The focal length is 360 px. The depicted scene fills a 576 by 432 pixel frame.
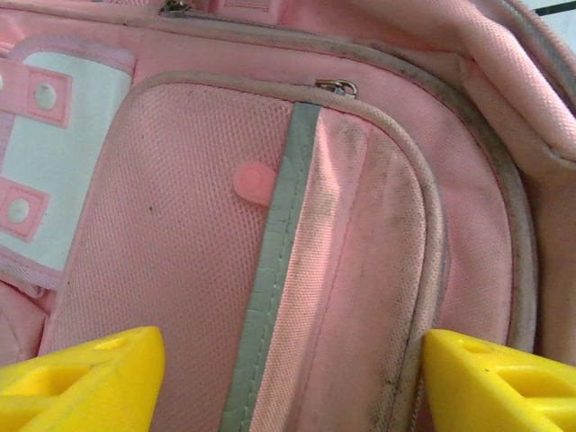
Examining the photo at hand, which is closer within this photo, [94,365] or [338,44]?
[94,365]

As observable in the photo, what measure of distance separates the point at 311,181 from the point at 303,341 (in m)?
0.05

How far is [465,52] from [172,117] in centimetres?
10.5

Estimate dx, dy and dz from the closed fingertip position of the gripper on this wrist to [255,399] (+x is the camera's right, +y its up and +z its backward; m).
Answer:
(-0.011, -0.021, -0.014)

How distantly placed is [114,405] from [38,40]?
194 millimetres

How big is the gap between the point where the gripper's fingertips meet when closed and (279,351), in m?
0.02

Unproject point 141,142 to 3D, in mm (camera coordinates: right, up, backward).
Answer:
(-58, 30, -143)

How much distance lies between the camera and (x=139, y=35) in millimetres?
168

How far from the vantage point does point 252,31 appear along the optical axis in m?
0.15

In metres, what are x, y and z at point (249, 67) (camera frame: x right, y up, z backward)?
(-0.015, 0.061, -0.144)

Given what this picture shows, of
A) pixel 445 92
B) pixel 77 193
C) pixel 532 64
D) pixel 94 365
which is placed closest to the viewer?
pixel 94 365

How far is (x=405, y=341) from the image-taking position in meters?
0.10

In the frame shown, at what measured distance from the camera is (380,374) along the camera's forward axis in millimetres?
100

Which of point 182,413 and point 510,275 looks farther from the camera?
point 182,413

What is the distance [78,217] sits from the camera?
0.541 ft

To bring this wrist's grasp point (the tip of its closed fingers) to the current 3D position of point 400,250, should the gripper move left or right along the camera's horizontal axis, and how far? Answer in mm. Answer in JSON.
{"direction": "right", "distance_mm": 31}

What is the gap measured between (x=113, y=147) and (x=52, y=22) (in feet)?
0.33

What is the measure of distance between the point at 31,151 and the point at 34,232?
0.04 m

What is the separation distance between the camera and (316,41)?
135 mm

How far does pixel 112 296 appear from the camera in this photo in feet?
0.46

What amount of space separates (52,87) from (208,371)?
0.522ft

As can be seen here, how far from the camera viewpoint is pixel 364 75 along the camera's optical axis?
0.416 feet

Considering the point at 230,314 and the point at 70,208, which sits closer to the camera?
the point at 230,314

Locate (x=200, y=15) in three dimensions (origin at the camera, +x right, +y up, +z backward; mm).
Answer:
(-40, 93, -163)

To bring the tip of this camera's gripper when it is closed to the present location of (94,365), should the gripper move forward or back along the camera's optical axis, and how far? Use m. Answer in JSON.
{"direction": "back", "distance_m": 0.023}

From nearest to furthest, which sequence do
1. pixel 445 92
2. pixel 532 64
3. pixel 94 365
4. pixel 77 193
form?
pixel 94 365
pixel 532 64
pixel 445 92
pixel 77 193

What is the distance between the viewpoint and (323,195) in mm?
109
